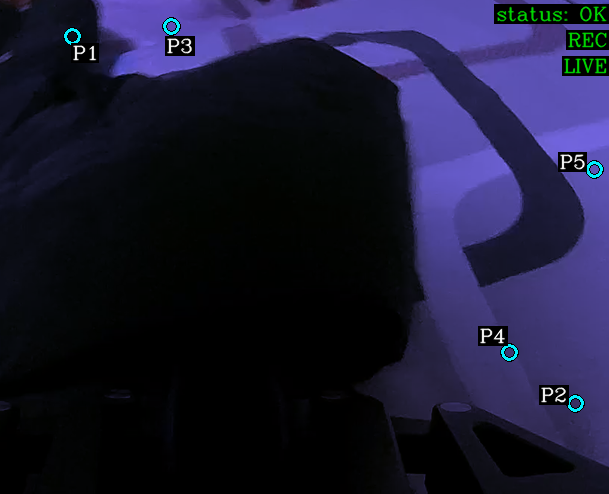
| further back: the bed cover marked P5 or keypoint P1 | Keypoint P1. |
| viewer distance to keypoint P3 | 0.616 m. |
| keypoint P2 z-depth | 0.165 m. |
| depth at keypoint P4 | 0.184 m. |
